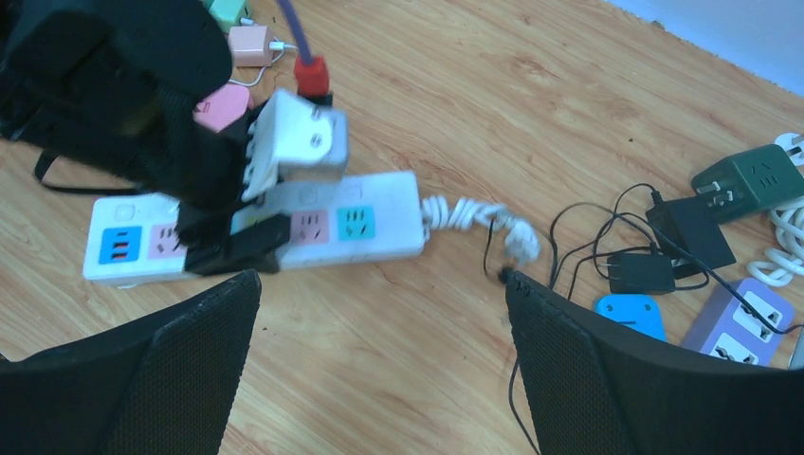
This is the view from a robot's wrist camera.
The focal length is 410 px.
Is the power strip @ (356, 215) on the gripper's right or left side? Use a full sentence.
To reach the power strip @ (356, 215), the hand has to go left.
Compute the distance along the gripper's forward axis from the finger tips to the power strip @ (356, 215). Use a full sentence.
The remaining forward travel before the fingers are even with the power strip @ (356, 215) is 16.2 centimetres.
